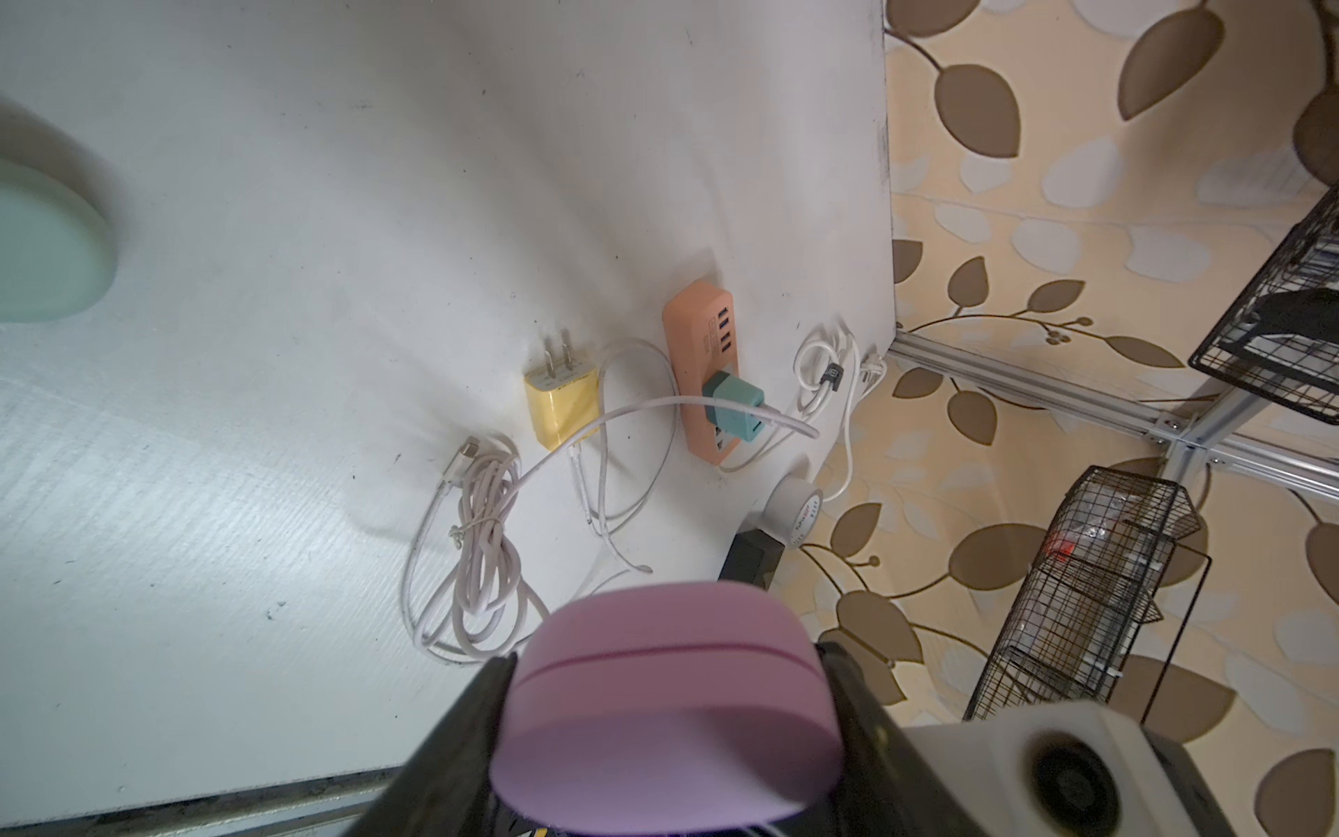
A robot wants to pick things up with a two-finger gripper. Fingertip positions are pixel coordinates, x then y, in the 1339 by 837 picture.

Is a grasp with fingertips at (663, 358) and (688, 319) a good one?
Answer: No

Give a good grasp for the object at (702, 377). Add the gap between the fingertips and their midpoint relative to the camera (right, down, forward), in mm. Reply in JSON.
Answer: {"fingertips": [[762, 443], [776, 375]], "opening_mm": 56, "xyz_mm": [80, -5, 367]}

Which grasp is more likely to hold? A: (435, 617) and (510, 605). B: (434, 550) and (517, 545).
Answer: B

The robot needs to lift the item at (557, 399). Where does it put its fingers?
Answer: [[438, 543], [517, 541]]

